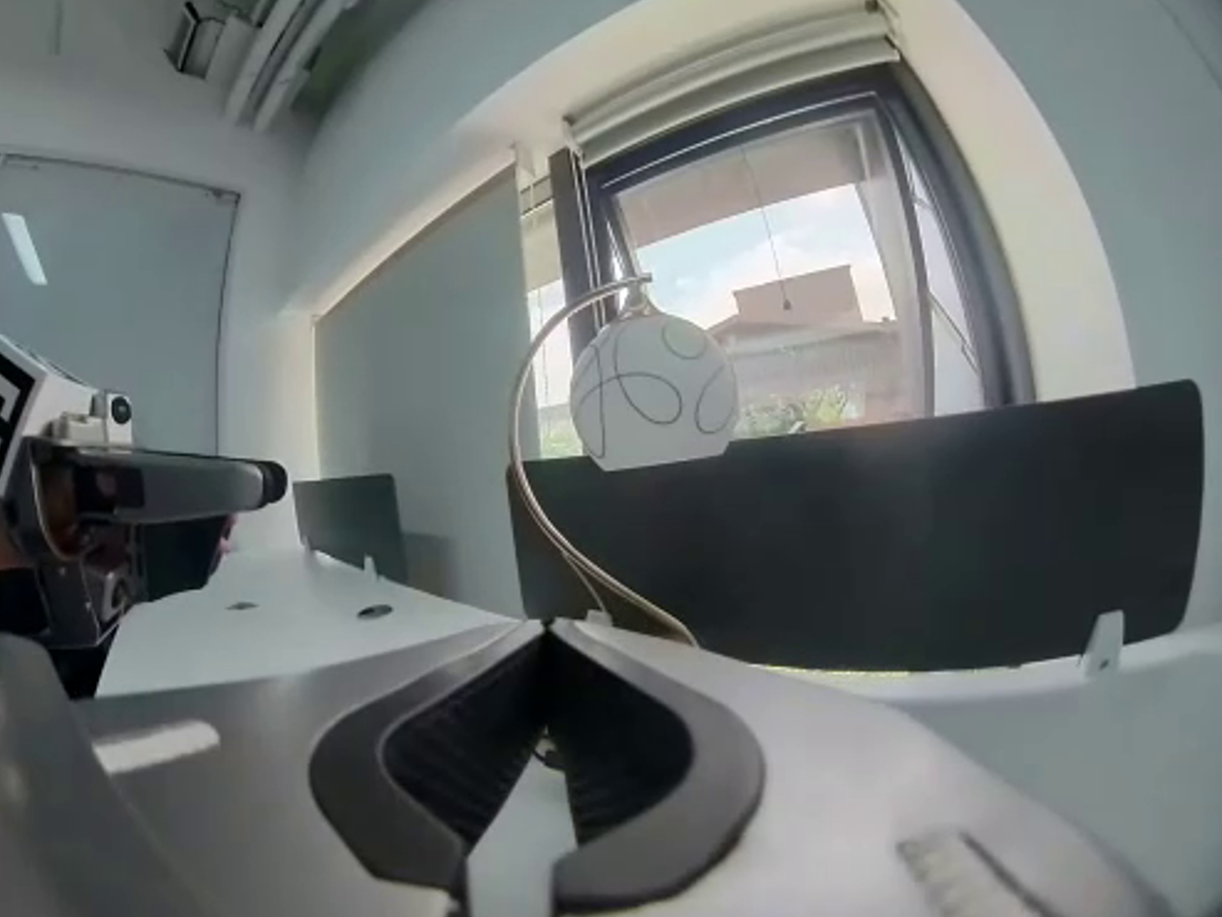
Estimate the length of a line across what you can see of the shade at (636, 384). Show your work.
Real span ≈ 11.3 cm
Opposite edges: (571, 393), (733, 373)
Apparent span = √((733 - 571)² + (393 - 373)²) = 163 px
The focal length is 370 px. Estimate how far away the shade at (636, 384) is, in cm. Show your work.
Depth = focal length · real span / apparent span = 370 · 11.3 / 163 = 25.7 cm
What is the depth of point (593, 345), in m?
0.266
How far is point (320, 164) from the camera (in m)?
1.216
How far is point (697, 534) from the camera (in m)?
0.360
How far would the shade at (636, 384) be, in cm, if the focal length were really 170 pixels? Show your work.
Depth = focal length · real span / apparent span = 170 · 11.3 / 163 = 11.8 cm
